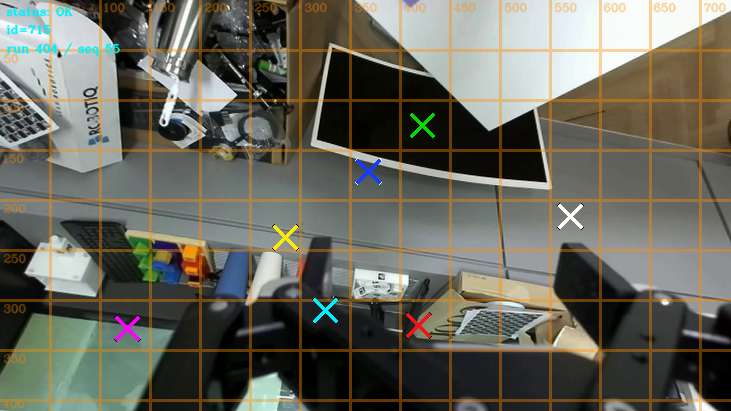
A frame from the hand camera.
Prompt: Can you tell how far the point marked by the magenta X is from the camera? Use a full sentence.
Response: The camera is separated from the point marked by the magenta X by 4.6 ft.

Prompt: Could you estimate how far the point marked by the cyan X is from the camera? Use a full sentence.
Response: From the lens, the point marked by the cyan X is about 0.3 ft away.

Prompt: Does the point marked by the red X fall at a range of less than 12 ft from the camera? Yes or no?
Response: yes

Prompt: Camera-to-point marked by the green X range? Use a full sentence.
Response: The range from the camera to the point marked by the green X is 4.2 ft.

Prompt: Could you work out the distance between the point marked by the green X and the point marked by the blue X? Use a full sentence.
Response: The distance from the point marked by the green X to the point marked by the blue X is 0.7 ft.

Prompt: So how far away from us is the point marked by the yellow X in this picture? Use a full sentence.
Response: The z-distance from the camera to the point marked by the yellow X is 3.9 ft.

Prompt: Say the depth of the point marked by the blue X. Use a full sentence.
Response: The range from the camera to the point marked by the blue X is 4.4 ft.

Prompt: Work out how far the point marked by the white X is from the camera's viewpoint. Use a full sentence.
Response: The distance between the camera and the point marked by the white X comes out to 4.7 ft.

